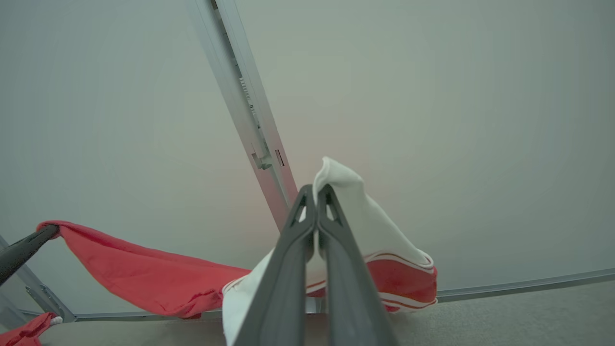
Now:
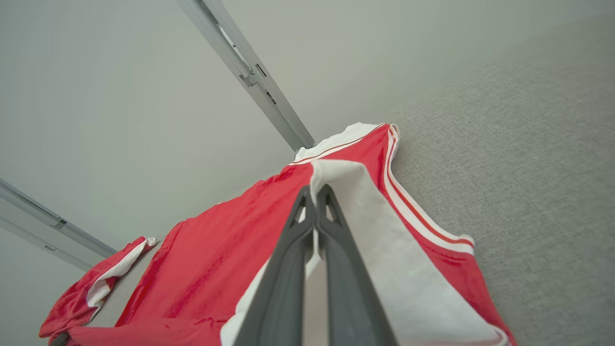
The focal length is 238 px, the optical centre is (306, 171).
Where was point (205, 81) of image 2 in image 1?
[210, 147]
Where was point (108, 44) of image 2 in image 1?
[113, 70]
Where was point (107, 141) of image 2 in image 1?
[73, 167]
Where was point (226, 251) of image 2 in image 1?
out of view
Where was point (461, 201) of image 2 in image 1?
out of view
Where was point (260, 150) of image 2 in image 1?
[247, 239]
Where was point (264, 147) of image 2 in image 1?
[253, 237]
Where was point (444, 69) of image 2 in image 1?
[498, 229]
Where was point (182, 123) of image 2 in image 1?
[166, 180]
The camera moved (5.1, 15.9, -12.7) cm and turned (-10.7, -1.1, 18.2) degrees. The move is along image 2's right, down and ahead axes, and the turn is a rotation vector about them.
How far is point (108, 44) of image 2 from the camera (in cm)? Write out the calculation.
In image 1: (113, 70)
Lens distortion: too large to triangulate
Depth by eye ≈ 56.2 cm
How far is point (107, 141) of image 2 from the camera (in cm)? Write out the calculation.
In image 1: (73, 167)
Lens distortion: too large to triangulate
Depth by eye ≈ 72.6 cm
